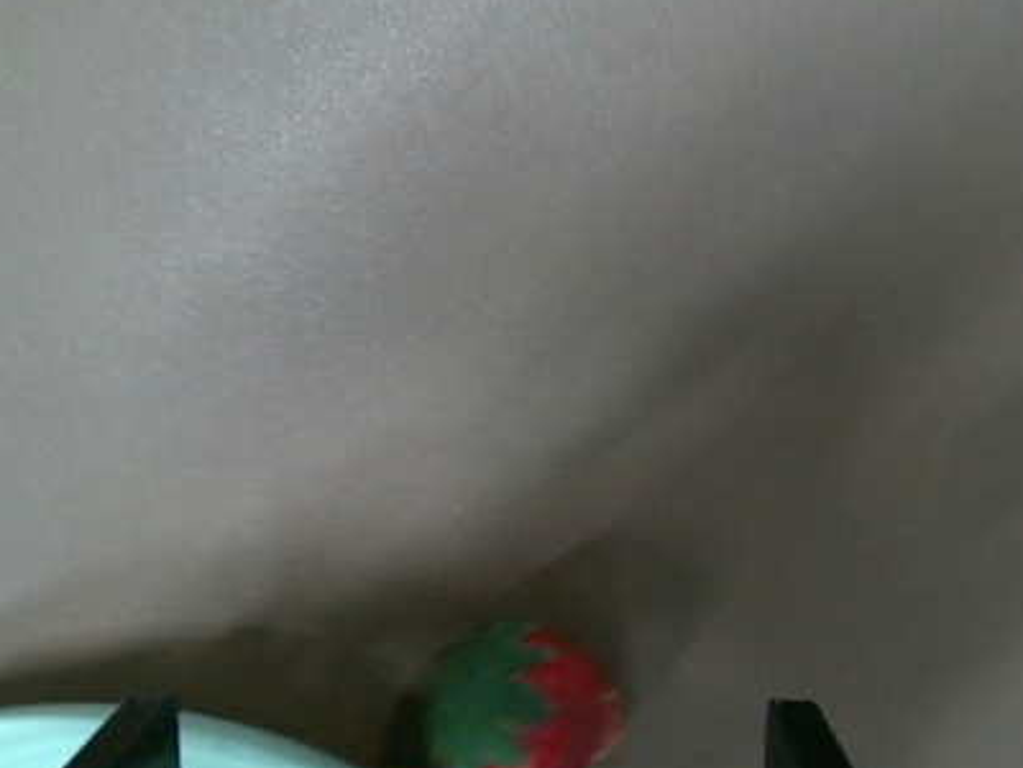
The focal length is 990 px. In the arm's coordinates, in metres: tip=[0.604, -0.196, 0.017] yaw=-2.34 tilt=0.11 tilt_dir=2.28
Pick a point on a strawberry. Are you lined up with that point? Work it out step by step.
Strawberry: pixel (525, 707)
Spot straight below the gripper: (475, 721)
Gap right in the picture ≈ 0.009 m
Gap up in the picture ≈ 0.003 m
Picture right, in the arm's axes = (cos(yaw), sin(yaw)) = (cos(-2.34), sin(-2.34)) = (-0.696, -0.718)
Picture up, in the arm's axes = (-sin(yaw), cos(yaw)) = (0.718, -0.696)
Move = gap right · picture right + gap up · picture up = 0.009 · (-0.696, -0.718) + 0.003 · (0.718, -0.696) = (-0.004, -0.009) m
Target = tip + move = (0.604, -0.196) + (-0.004, -0.009) = (0.600, -0.205) m
Distance to move = √((-0.004)² + (-0.009)²) = 0.010 m
Lined up (within 0.02 m)? 0.010 < 0.02, so yes
